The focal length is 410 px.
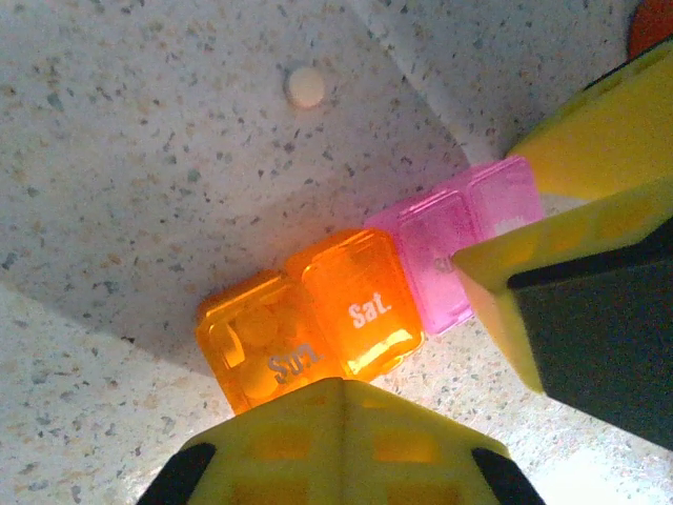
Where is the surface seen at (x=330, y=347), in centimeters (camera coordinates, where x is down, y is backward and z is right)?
(2.6, -11.0, -0.2)

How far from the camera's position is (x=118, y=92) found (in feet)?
0.340

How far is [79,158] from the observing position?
0.334ft

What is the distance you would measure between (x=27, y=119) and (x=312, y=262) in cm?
7.6

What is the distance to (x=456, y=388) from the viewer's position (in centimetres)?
15.9

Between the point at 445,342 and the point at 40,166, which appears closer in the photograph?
the point at 40,166

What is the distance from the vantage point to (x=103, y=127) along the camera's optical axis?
0.103 meters

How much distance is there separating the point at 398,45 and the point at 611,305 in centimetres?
10.4

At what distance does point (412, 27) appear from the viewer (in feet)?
0.448

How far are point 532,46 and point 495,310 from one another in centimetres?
12.2

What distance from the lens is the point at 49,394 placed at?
104 millimetres

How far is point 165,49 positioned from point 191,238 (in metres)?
0.050

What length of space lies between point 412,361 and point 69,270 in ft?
0.368

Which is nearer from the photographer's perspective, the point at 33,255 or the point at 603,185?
the point at 33,255

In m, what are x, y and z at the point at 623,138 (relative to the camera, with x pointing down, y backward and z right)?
(-0.037, -0.131, 0.093)

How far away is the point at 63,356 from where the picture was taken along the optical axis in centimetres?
10.4

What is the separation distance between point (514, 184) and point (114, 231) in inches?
4.68

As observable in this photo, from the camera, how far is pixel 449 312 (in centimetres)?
12.4

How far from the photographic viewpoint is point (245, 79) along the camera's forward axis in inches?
4.58

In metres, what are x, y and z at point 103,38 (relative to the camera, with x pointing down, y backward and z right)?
(-0.053, -0.101, -0.058)
